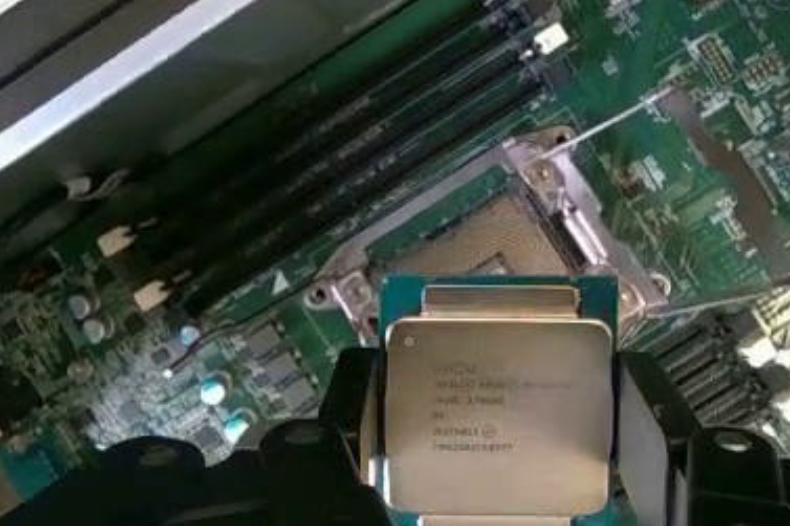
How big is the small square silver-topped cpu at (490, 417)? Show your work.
Actual span ≈ 3.9 cm
Edge pixels: (386, 417), (610, 417)
Span in pixels = 610 − 386 = 224 px
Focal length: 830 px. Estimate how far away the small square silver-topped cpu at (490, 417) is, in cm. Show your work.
Depth = focal length × actual span ÷ span in pixels = 830 × 3.9 ÷ 224 = 14.5 cm
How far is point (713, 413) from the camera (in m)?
0.263
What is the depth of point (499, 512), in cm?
14.1
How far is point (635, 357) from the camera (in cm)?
14.5
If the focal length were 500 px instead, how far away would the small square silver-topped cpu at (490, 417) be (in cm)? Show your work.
Depth = focal length × actual span ÷ span in pixels = 500 × 3.9 ÷ 224 = 8.7 cm
